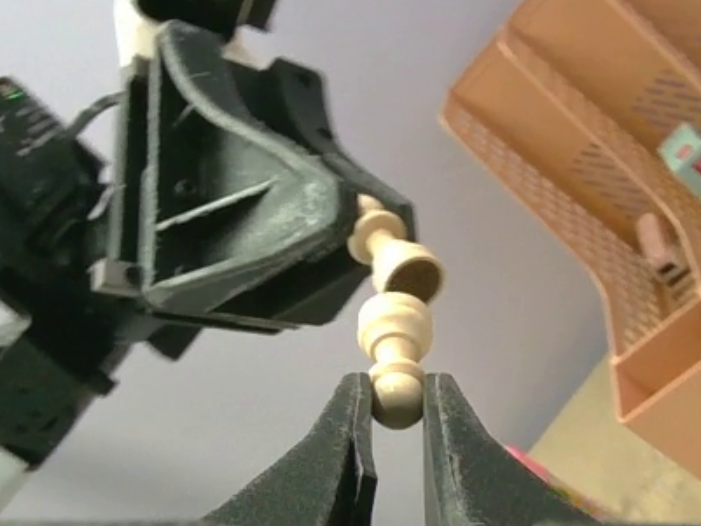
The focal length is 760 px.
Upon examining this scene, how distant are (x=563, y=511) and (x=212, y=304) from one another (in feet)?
0.557

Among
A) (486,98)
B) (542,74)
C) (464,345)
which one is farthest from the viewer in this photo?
(464,345)

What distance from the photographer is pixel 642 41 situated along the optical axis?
2.097 ft

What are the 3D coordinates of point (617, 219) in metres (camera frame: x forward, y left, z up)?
(0.726, -0.261, 0.043)

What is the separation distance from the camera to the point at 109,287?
0.245m

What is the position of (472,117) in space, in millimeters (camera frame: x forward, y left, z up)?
(703, -114, 133)

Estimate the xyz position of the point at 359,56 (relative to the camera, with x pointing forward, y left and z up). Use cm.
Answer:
(70.9, -1.0, 18.8)

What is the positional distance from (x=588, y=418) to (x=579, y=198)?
21.1 centimetres

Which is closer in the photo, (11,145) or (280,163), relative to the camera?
(280,163)

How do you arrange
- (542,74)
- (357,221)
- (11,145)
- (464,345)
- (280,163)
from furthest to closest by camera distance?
(464,345) > (542,74) > (11,145) > (280,163) > (357,221)

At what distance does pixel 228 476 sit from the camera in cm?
76.6

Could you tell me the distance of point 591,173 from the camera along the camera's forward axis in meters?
0.710

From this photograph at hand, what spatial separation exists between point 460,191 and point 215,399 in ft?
1.028

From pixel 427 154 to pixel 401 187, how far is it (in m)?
0.040

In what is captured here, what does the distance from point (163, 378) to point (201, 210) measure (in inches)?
21.49

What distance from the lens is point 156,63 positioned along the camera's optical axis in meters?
0.266

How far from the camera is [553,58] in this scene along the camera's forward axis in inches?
26.35

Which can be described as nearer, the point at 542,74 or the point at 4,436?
the point at 4,436

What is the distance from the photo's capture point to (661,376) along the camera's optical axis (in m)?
0.512

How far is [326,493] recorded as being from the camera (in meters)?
0.086

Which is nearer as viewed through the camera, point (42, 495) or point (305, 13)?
point (305, 13)

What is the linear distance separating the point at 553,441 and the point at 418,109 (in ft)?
1.121

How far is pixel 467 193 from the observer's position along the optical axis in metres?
0.732
